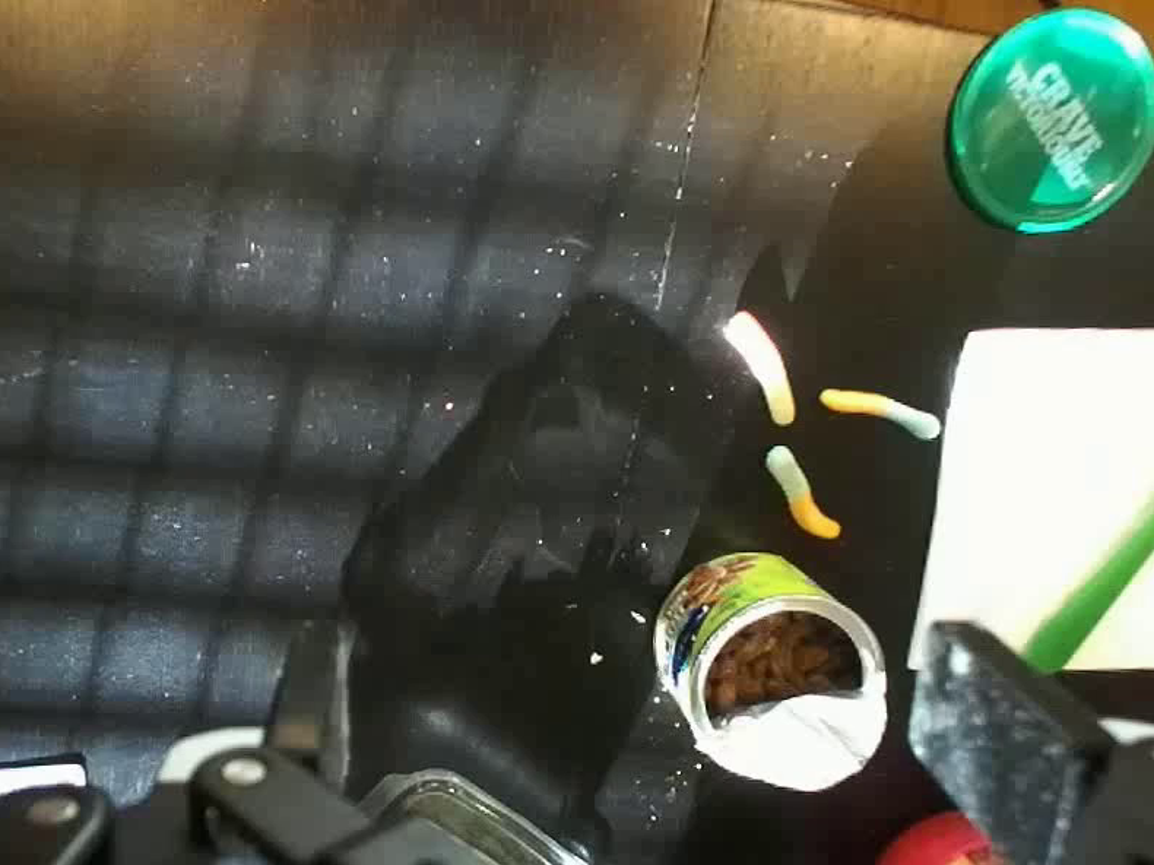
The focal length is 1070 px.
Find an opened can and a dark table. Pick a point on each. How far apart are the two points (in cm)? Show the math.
Opened can: at (751, 586), depth ~ 45.9 cm
Dark table: at (154, 364), depth ~ 46.5 cm
Offset across the image ~ 27.5 cm
Depth offset = 46.5 - 45.9 = 0.6 cm
Total distance = sqrt(offset across the image**2 + depth offset**2) = sqrt(27.5**2 + 0.6**2) = 27.5 cm
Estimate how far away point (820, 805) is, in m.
0.539
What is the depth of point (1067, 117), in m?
0.444
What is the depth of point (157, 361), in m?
0.465
